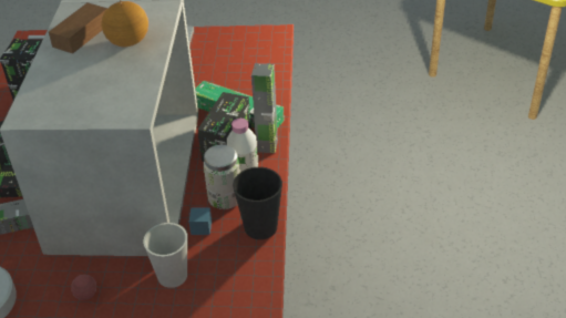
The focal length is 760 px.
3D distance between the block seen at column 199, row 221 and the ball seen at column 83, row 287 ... 0.24 m
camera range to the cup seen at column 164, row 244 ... 1.31 m
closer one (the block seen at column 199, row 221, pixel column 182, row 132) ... the block seen at column 199, row 221
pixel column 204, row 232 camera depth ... 1.39 m
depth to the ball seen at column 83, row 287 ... 1.26 m
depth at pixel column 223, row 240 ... 1.38 m
